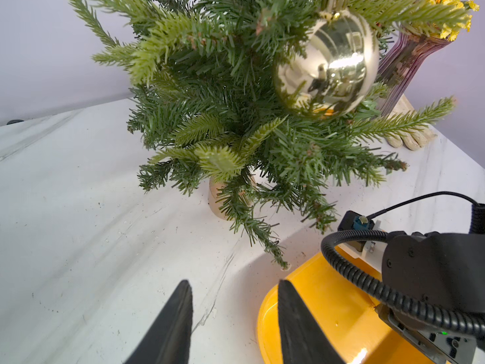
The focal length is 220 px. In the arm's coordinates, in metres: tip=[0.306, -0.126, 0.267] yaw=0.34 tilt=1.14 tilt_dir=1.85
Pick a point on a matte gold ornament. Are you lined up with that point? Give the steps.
Matte gold ornament: pixel (322, 83)
Going straight down, the gripper lands at: (213, 333)
Offset right in the image ≈ 0.039 m
Offset up in the image ≈ 0.087 m
Image right, in the arm's axes = (cos(yaw), sin(yaw)) = (cos(0.34), sin(0.34)) = (0.943, 0.333)
Image up, in the arm's axes = (-sin(yaw), cos(yaw)) = (-0.333, 0.943)
Move = offset right × image right + offset up × image up = 0.039 × (0.943, 0.333) + 0.087 × (-0.333, 0.943) = (0.008, 0.095) m
New position = tip + move = (0.306, -0.126) + (0.008, 0.095) = (0.314, -0.031) m
Length of the move = √(0.008² + 0.095²) = 0.095 m
Lined up (within 0.02 m)? 0.095 ≥ 0.02, so no
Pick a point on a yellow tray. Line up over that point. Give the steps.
Yellow tray: pixel (364, 340)
Going straight down, the gripper lands at: (213, 333)
Offset right in the image ≈ 0.211 m
Offset up in the image ≈ -0.006 m
Image right, in the arm's axes = (cos(yaw), sin(yaw)) = (cos(0.34), sin(0.34)) = (0.943, 0.333)
Image up, in the arm's axes = (-sin(yaw), cos(yaw)) = (-0.333, 0.943)
Move = offset right × image right + offset up × image up = 0.211 × (0.943, 0.333) + (-0.006) × (-0.333, 0.943) = (0.201, 0.065) m
New position = tip + move = (0.306, -0.126) + (0.201, 0.065) = (0.507, -0.061) m
Length of the move = √(0.201² + 0.065²) = 0.211 m
Lined up already (within 0.02 m)? 0.211 ≥ 0.02, so no
